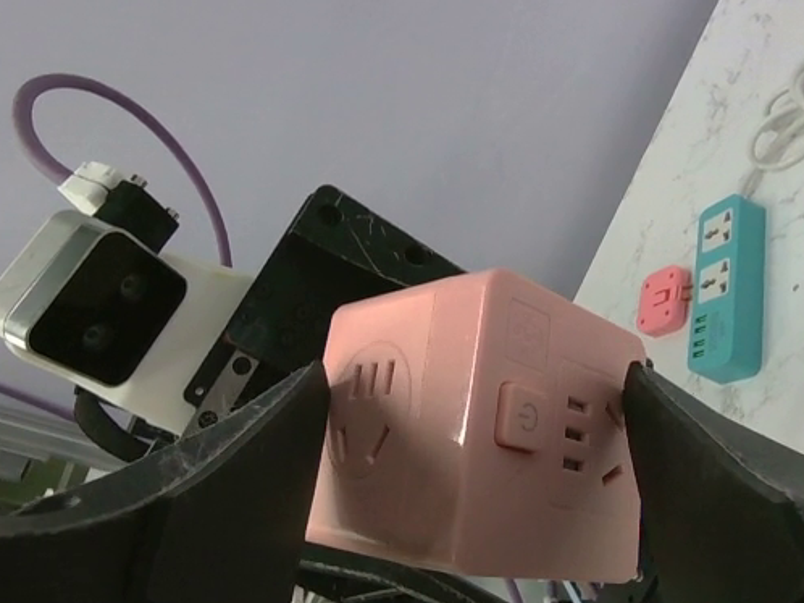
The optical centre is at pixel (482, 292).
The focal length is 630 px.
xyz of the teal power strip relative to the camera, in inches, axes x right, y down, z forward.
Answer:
(7.3, 1.9, 19.2)
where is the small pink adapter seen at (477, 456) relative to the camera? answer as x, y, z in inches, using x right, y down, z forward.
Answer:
(0.0, 1.2, 4.7)
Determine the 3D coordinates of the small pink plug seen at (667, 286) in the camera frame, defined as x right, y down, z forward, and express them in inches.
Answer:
(7.0, -0.2, 23.9)
